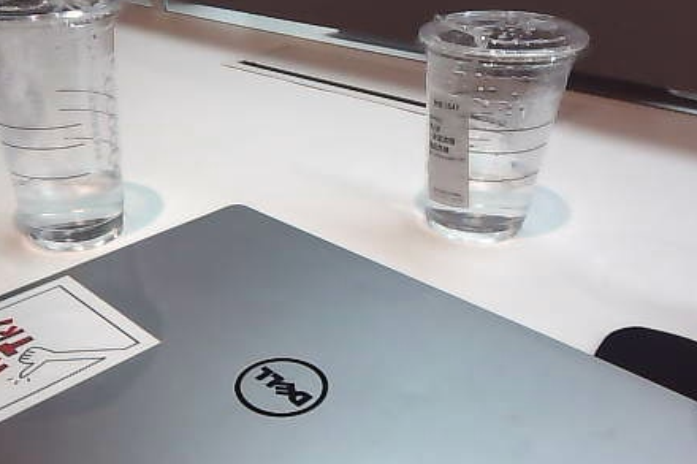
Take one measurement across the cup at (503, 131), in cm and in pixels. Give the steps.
Physical size ~ 13.4 cm
Endpoints: (503, 11), (503, 238)
Size in the image = 238 - 11 = 227 px
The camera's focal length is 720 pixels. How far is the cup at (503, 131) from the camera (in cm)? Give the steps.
Distance from the camera = focal length * physical size / size in the image = 720 * 13.4 / 227 = 42.5 cm
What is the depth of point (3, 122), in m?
0.412
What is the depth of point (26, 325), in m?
0.352
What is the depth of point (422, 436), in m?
0.277
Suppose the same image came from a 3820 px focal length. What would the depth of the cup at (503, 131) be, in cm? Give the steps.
Distance from the camera = focal length * physical size / size in the image = 3820 * 13.4 / 227 = 225.5 cm
